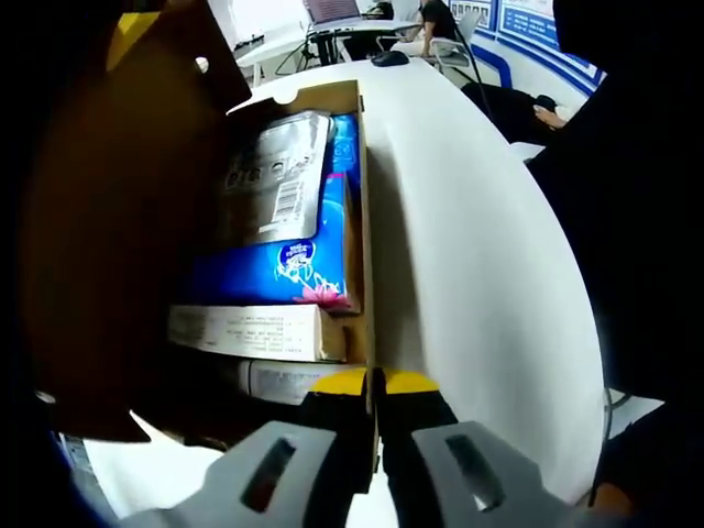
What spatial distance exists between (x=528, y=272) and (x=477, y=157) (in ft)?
0.499

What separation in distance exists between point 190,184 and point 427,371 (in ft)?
0.840

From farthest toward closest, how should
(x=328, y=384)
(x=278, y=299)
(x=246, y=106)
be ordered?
(x=246, y=106) > (x=278, y=299) > (x=328, y=384)

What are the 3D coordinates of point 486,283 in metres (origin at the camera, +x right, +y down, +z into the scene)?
(0.098, 0.013, 0.173)

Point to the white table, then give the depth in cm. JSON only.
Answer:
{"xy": [484, 253], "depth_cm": 18.5}

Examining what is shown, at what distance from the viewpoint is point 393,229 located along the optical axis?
20.2cm

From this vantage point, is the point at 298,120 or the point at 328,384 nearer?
the point at 328,384

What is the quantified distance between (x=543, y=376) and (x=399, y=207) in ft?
0.660

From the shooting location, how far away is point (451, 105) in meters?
0.300

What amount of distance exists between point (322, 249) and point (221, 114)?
22.1 centimetres

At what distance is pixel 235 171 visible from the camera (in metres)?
0.180

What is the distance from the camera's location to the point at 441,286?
0.578ft

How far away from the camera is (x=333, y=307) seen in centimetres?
13.5

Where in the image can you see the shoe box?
[363,220]

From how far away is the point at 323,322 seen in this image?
0.122 metres

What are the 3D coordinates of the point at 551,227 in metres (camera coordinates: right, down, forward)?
(0.198, -0.043, 0.190)

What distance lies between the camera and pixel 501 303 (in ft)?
0.542

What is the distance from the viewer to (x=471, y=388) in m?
0.141

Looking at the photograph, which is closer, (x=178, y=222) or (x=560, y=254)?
(x=178, y=222)
